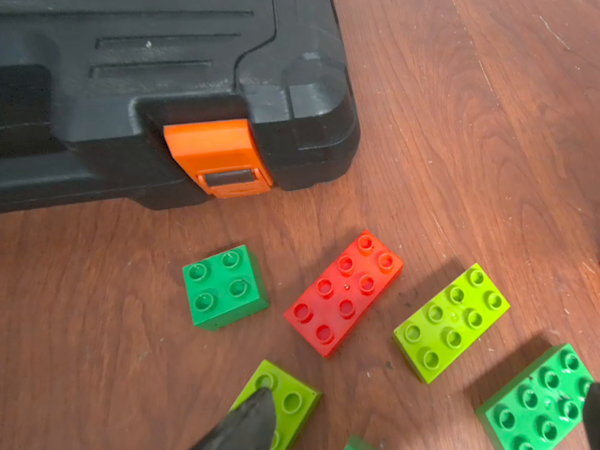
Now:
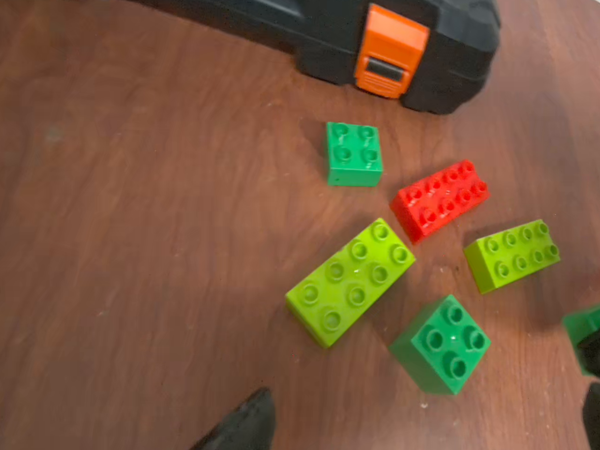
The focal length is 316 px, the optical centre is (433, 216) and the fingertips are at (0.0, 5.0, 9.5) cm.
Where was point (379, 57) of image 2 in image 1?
[213, 171]
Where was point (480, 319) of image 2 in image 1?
[428, 419]
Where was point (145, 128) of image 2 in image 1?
out of view
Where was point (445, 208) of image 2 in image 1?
[346, 309]
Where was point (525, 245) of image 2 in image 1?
[457, 311]
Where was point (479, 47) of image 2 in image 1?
[317, 112]
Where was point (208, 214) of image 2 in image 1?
[77, 431]
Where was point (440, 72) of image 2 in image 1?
[290, 155]
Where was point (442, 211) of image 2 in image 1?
[343, 314]
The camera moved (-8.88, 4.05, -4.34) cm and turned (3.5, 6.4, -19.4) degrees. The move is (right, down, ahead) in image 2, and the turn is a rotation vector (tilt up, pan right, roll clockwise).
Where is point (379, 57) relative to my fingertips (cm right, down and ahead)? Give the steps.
Same point in image 1: (213, 171)
Lens distortion: small
Without the rotation = (213, 171) rotated by (-3.5, -6.4, 19.4) degrees = (188, 106)
Shift in x = 188 - 379 = -191 px
Pixels from centre = 188 - 433 = -245 px
Depth = (focal length * move right - pixels from centre * move ahead) / shift = (316 * (-8.88) - (-245) * (-4.34)) / (-191) = (-2806.08 - 1063.3) / (-191) = -3869.38 / (-191) = 20.3 cm
Right of the camera ~ -3.4 cm
Down from the camera ~ -9.5 cm
From the fingertips = (right, down, depth) - fingertips = (-3.4, -9.5, 20.3) - (0.0, 5.0, 9.5) = (-3.4, -14.5, 10.8) cm
Is that point where the fingertips would close? no
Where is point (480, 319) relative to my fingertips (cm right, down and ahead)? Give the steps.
Same point in image 1: (428, 419)
Lens distortion: small
Without the rotation = (428, 419) rotated by (-3.5, -6.4, 19.4) degrees = (317, 431)
Shift in x = 317 - 480 = -163 px
Pixels from centre = 317 - 433 = -116 px
Depth = (focal length * move right - pixels from centre * move ahead) / shift = (316 * (-8.88) - (-116) * (-4.34)) / (-163) = (-2806.08 - 503.44) / (-163) = -3309.52 / (-163) = 20.3 cm
Right of the camera ~ 3.0 cm
Down from the camera ~ 6.2 cm
From the fingertips = (right, down, depth) - fingertips = (3.0, 6.2, 20.3) - (0.0, 5.0, 9.5) = (3.0, 1.2, 10.8) cm
Is that point where the fingertips would close? no
